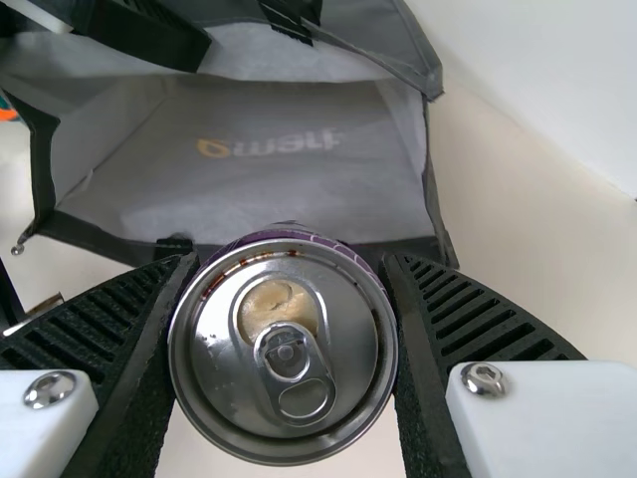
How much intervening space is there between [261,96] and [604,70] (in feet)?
1.27

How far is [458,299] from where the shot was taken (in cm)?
9.1

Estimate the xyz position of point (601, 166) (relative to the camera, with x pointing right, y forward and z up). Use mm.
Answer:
(325, 445, 83)

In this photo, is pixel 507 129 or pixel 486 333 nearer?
pixel 486 333

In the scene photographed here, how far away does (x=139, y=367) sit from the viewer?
0.246ft

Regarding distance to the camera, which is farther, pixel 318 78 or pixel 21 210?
pixel 21 210

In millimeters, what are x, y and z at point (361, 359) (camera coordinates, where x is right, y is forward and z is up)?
(10, 95, -30)

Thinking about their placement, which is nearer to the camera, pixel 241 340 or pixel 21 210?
pixel 241 340

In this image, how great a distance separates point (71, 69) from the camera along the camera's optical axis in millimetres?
234

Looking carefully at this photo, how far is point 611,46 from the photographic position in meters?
0.37

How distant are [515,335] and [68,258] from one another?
491 millimetres

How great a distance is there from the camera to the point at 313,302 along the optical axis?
0.10 meters

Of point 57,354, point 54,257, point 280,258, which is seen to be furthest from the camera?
point 54,257

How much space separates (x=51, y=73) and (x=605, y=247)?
0.51 m

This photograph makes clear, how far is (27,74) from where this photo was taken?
22.5 cm

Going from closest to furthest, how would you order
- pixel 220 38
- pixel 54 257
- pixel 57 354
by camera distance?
pixel 57 354 < pixel 220 38 < pixel 54 257

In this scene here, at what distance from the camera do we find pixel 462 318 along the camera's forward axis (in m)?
0.09

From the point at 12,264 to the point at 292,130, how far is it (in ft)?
1.19

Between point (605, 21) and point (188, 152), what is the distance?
43.0cm

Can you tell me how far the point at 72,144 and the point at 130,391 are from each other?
248mm

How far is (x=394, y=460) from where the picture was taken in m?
0.33

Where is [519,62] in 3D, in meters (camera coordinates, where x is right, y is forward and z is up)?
(0.232, 0.449, 0.205)

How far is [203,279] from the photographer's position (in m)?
0.09
